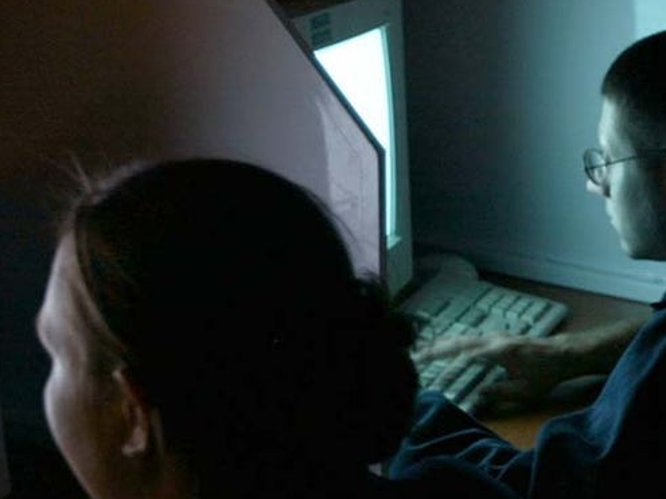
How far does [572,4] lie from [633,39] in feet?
0.31

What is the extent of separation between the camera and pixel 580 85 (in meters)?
2.06

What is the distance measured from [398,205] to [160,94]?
52 cm

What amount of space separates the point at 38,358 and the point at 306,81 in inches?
16.5

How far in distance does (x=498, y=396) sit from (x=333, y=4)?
1.63ft

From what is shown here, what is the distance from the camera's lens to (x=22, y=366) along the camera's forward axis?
1.59 metres

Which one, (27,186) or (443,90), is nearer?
(27,186)

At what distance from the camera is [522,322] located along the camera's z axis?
1.97 meters

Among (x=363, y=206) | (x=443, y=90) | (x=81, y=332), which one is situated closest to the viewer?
(x=81, y=332)

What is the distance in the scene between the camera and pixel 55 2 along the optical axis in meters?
1.46

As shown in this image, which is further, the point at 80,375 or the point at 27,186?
the point at 27,186

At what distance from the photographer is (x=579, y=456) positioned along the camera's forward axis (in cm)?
133

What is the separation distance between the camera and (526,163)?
2140mm

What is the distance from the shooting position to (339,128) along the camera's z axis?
1.46m

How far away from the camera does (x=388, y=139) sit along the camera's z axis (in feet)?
6.37

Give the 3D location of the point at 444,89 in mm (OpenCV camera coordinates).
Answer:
(159, -228, 2164)

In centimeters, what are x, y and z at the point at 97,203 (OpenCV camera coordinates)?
(-14, -3, 95)

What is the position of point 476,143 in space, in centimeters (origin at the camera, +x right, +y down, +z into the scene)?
(21, -15, 217)

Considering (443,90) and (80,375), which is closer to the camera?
(80,375)

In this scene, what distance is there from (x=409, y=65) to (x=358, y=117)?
30.0 inches

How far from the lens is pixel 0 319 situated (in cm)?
159

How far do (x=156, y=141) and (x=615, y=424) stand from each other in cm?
54

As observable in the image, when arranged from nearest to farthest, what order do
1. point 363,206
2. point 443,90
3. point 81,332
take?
point 81,332, point 363,206, point 443,90
